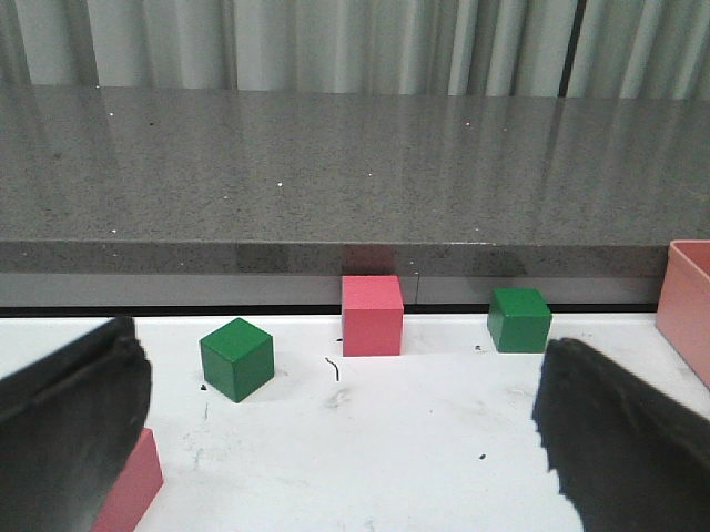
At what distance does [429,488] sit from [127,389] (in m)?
0.388

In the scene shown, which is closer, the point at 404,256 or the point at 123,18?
the point at 404,256

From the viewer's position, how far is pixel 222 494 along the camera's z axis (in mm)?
416

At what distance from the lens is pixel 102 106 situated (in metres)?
0.974

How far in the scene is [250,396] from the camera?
0.504 m

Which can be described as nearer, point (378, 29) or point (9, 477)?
point (9, 477)

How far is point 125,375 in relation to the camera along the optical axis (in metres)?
0.089

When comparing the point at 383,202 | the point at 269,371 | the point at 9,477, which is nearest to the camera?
the point at 9,477

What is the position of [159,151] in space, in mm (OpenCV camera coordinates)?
(-283, -130, 787)

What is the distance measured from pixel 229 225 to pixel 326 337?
0.531 feet

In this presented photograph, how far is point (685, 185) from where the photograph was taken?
0.732 m

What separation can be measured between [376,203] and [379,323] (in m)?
0.175

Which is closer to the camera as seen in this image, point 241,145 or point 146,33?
point 241,145

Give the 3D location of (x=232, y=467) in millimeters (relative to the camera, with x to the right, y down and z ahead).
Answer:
(-99, 180, 437)

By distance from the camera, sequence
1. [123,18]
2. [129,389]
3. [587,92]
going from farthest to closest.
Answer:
[587,92], [123,18], [129,389]

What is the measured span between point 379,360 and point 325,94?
0.692m

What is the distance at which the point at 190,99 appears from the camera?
103.4cm

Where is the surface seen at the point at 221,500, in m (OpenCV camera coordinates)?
(-0.101, 0.194, 0.411)

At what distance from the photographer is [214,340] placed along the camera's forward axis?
49.7cm

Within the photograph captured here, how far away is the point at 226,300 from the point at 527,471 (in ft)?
1.147

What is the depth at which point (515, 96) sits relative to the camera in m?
1.132

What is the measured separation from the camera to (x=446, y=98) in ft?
3.606

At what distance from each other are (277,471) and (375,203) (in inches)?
12.96
